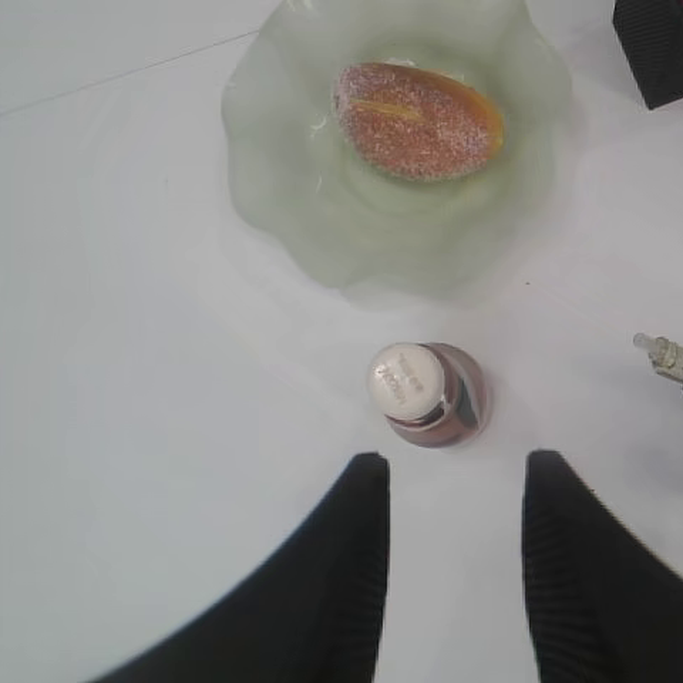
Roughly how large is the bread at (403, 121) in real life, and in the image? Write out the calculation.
Real size ≈ 11.0 cm
Edge pixels: (334, 106), (502, 144)
Size in the image = √((502 - 334)² + (144 - 106)²) = 172 px
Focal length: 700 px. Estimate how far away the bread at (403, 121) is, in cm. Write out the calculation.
Depth = focal length · real size / size in the image = 700 · 11.0 / 172 = 44.8 cm
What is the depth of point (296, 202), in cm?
45.5
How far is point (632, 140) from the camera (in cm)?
46.7
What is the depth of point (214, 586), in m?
0.45
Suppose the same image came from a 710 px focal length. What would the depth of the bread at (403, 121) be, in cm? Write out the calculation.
Depth = focal length · real size / size in the image = 710 · 11.0 / 172 = 45.4 cm
